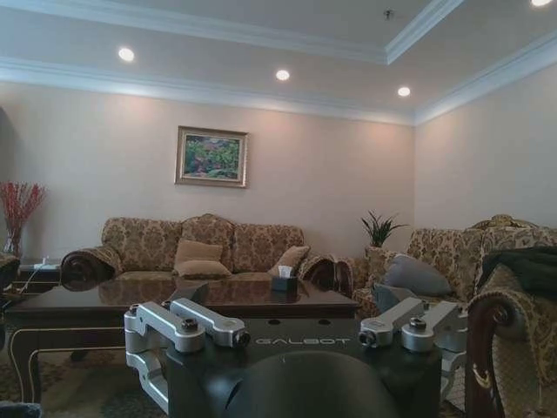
The spot at pixel (17,75) has a depth from the camera of 3.50 meters.
The spot at pixel (419,112) has a depth from the camera of 4.43 meters.
The spot at pixel (543,201) has a depth from the camera of 2.76 meters.
The spot at pixel (306,91) has a depth from the camera of 4.05 meters.
The spot at pixel (35,73) has a depth from the camera of 3.53 meters.
